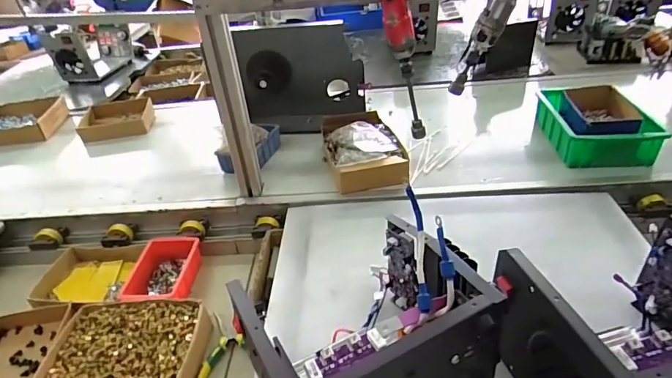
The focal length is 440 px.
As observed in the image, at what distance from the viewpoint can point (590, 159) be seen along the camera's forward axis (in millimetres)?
828

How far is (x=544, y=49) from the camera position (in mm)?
1436

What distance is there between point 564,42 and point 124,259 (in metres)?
1.383

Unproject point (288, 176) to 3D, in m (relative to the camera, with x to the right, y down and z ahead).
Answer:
(-0.100, -0.025, 0.923)

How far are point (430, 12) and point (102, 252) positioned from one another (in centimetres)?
111.8

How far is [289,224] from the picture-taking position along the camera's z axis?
801 millimetres

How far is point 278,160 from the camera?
973 mm

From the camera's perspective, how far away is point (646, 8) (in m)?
1.302

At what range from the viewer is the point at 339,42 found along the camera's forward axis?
3.344ft

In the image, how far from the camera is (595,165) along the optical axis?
837 millimetres

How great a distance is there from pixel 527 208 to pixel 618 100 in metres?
0.369

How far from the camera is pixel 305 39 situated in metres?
1.062

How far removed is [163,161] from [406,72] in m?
0.640

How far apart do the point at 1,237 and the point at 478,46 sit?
37.61 inches

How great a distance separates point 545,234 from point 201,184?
0.668 meters

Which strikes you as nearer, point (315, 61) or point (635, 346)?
point (635, 346)

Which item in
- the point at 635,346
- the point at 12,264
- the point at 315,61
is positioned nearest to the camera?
the point at 635,346

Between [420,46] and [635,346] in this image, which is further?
[420,46]

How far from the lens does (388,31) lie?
64.9 cm

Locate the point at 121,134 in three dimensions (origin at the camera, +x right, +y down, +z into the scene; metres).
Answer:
(-0.555, -0.141, 1.140)

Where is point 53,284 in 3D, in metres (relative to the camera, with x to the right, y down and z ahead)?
(-0.512, 0.173, 0.798)

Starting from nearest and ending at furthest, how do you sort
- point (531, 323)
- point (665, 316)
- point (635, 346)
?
point (635, 346) < point (531, 323) < point (665, 316)

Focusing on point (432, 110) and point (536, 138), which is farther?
point (432, 110)
